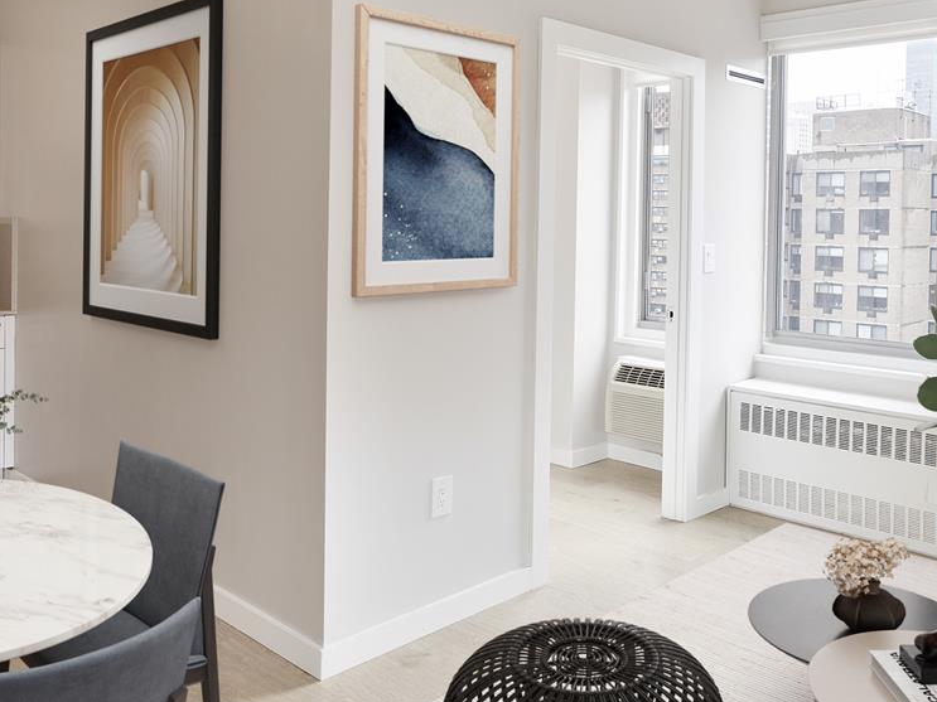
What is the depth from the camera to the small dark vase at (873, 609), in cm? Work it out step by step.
Edge pixels: (832, 612), (905, 606)
Physical size across the line of sight: about 19.6 cm
Apparent size = sqrt((905 - 832)^2 + (612 - 606)^2) = 73 px
Focal length: about 940 px
Depth = focal length * physical size / apparent size = 940 * 19.6 / 73 = 252.4 cm
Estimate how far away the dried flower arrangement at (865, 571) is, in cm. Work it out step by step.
Edge pixels: (824, 559), (906, 559)
Physical size across the line of sight: about 22.1 cm
Apparent size = 906 - 824 = 82 px
Depth = focal length * physical size / apparent size = 940 * 22.1 / 82 = 253.3 cm
